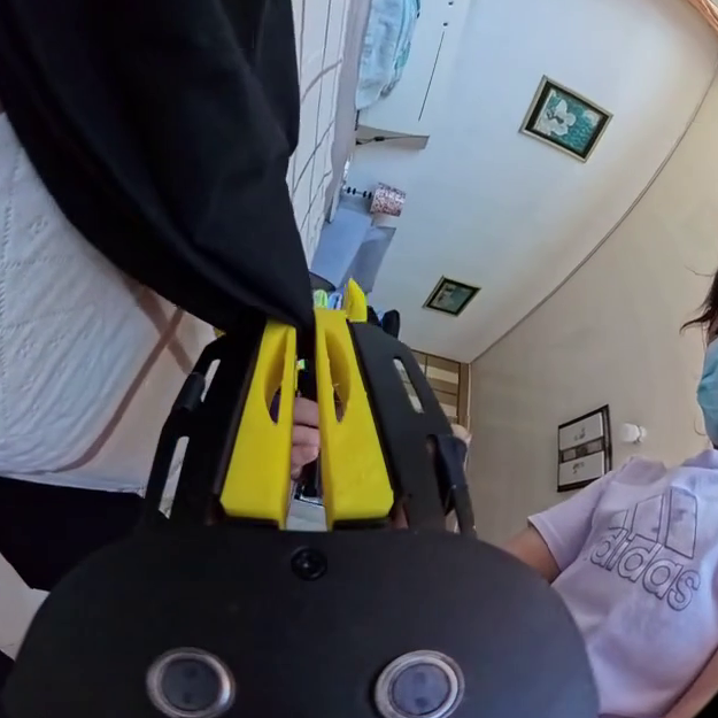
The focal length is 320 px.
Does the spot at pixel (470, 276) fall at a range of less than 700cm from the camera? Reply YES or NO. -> YES
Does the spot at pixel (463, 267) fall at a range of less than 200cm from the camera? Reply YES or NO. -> NO
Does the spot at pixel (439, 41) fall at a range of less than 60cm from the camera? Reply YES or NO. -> NO
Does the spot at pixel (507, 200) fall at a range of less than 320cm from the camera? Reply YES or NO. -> YES
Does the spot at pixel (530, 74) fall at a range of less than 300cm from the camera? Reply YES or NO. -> YES
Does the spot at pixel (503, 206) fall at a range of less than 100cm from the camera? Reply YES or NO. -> NO
